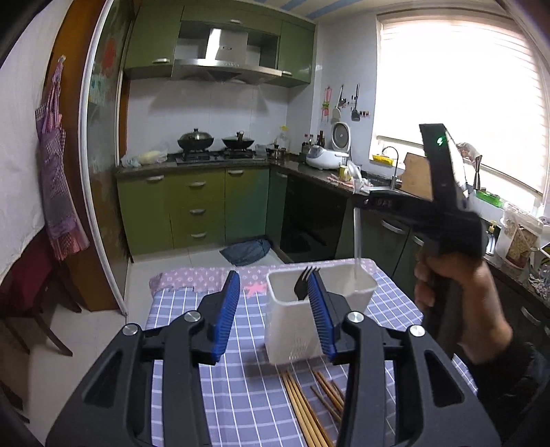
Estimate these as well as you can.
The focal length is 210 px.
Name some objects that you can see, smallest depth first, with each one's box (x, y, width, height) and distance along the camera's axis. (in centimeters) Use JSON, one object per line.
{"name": "wooden chopstick", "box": [314, 371, 29, 44], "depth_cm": 23.6}
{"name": "white plastic basket", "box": [265, 263, 112, 102], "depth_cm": 25.0}
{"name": "black fork", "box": [294, 266, 26, 35], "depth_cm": 28.4}
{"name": "silver range hood", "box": [172, 28, 111, 57], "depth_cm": 138.9}
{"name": "white rice cooker", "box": [306, 122, 45, 48], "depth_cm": 153.4}
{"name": "black wok", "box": [178, 128, 36, 25], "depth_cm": 155.4}
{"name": "gas stove", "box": [169, 148, 96, 16], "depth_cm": 168.0}
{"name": "black wok", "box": [222, 132, 32, 18], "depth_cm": 172.7}

